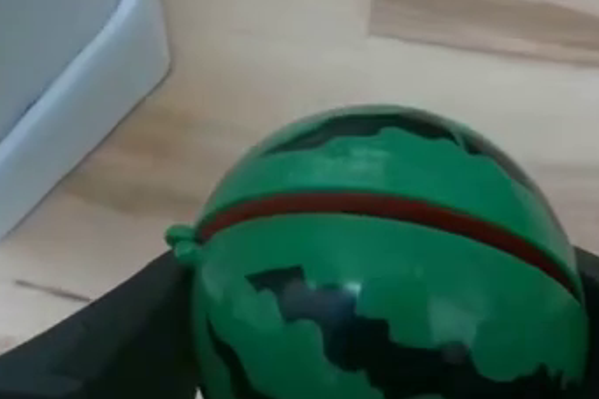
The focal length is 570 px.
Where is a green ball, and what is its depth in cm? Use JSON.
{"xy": [390, 319], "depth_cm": 6.5}
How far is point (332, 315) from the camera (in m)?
0.066
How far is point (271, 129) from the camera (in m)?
0.141
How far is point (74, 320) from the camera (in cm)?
7.2
